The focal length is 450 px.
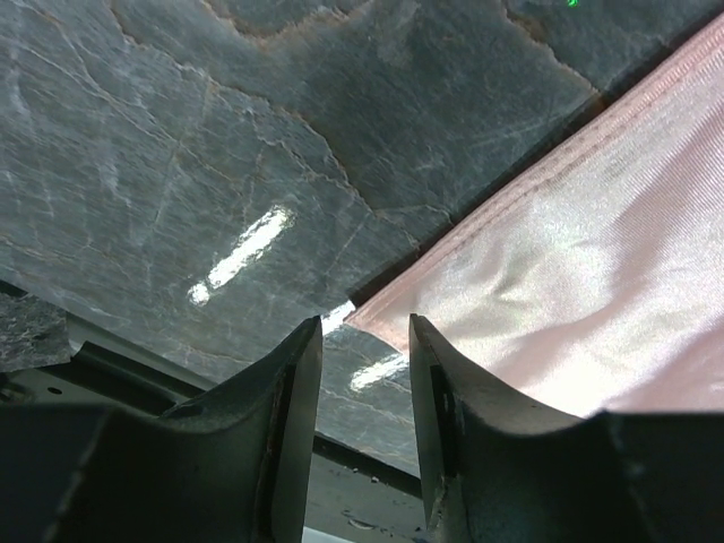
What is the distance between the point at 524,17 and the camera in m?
0.087

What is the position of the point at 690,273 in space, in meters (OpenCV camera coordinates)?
(0.097, 0.000, 0.132)

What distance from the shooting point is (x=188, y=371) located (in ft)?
0.654

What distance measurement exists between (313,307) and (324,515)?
24.2 cm

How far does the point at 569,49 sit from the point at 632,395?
0.152 m

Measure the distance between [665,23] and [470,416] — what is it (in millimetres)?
84

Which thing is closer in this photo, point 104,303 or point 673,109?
point 673,109

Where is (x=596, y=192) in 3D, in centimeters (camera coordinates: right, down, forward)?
(5.9, -2.1, 11.5)

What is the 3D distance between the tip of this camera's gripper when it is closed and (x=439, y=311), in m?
0.027

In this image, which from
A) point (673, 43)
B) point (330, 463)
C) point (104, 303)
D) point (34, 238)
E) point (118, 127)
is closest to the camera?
point (673, 43)

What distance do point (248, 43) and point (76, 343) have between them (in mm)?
159

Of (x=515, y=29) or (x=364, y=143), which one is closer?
(x=515, y=29)

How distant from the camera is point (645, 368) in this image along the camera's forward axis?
0.170 m

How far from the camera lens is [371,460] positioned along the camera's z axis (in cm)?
26.4

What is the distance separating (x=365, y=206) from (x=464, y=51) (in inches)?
1.84

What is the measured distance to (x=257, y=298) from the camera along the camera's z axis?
0.512 feet

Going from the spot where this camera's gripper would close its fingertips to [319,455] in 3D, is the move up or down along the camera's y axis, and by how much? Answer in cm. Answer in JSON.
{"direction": "down", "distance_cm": 8.7}

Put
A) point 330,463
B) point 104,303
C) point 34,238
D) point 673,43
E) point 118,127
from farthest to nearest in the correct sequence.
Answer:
point 330,463
point 104,303
point 34,238
point 118,127
point 673,43

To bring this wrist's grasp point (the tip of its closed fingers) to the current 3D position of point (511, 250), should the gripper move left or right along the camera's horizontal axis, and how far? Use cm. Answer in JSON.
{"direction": "right", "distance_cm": 4.4}

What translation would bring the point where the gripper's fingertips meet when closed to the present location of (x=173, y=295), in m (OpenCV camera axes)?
(-0.068, -0.010, 0.010)

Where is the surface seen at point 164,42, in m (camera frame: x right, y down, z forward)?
(-0.044, -0.050, 0.095)

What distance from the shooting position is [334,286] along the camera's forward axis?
14.9 centimetres

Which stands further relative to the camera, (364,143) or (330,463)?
(330,463)

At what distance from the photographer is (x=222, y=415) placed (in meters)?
0.071

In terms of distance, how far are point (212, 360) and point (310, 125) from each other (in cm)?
12.1

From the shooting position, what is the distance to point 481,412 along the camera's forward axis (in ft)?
0.250

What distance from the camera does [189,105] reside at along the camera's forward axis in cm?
10.6
